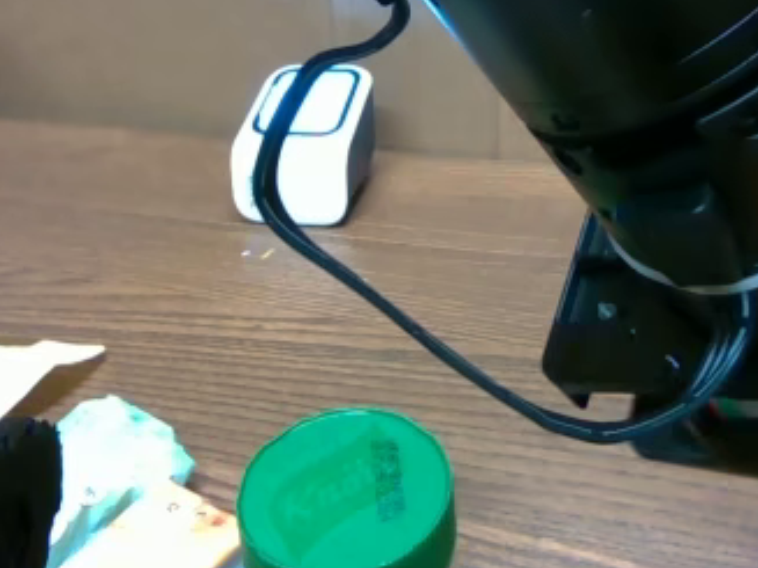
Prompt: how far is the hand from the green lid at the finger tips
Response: 14.2 centimetres

